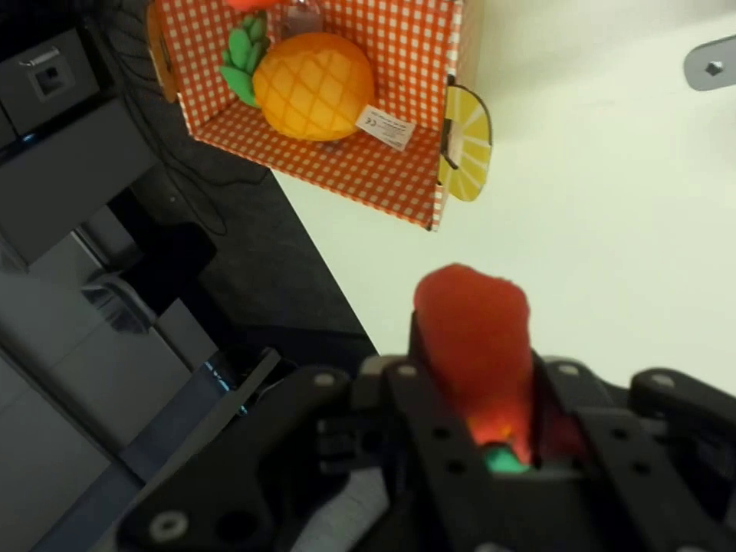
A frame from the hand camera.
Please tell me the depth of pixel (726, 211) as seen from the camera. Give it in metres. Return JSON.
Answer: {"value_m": 0.413}
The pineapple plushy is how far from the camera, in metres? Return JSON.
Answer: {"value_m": 0.441}
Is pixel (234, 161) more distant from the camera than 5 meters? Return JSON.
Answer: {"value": false}
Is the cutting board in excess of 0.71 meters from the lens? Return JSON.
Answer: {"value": null}
